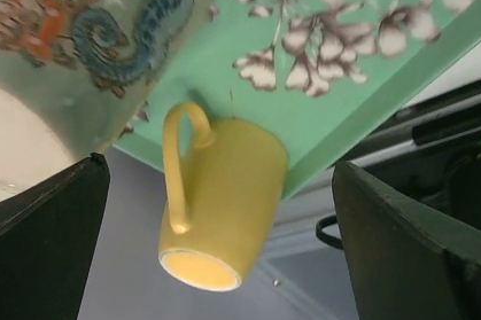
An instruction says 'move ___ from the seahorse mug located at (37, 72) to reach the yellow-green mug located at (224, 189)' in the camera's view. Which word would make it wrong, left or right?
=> left
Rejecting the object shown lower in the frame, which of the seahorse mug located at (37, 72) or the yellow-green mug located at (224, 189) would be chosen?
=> the seahorse mug
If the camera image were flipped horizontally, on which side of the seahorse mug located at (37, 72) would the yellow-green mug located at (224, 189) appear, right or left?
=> left
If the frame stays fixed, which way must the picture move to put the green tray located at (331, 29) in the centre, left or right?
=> left
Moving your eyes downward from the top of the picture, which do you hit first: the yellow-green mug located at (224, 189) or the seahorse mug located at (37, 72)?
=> the seahorse mug
